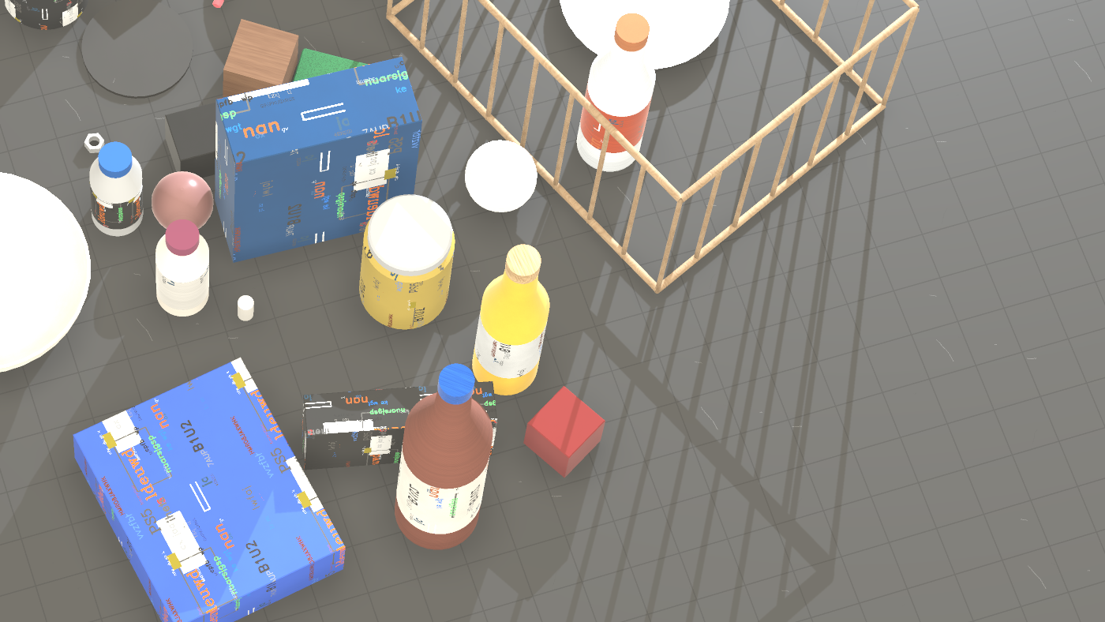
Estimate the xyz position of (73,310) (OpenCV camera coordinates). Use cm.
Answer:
(-43.0, 0.0, 363.9)

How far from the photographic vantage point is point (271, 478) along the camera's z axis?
3.58 m

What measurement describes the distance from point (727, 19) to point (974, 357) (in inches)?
16.11

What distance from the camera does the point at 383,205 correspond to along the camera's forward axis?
3614 mm

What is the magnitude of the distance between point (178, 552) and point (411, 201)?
376mm

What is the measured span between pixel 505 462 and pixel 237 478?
25.2 cm

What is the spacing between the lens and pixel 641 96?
12.023 ft

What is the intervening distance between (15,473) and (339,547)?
1.005 feet

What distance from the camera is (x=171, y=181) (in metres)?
3.69

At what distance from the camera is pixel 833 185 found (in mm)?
3804

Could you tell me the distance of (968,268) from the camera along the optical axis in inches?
148.83

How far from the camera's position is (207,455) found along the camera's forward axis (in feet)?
11.75

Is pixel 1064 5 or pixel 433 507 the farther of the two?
pixel 1064 5

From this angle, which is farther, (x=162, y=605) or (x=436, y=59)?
(x=436, y=59)

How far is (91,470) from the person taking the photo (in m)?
3.57

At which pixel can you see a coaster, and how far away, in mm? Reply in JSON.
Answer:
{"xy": [136, 48], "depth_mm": 3798}

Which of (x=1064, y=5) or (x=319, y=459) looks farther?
(x=1064, y=5)

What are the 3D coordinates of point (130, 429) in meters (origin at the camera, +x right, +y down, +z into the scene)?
(-0.373, 0.105, 3.586)
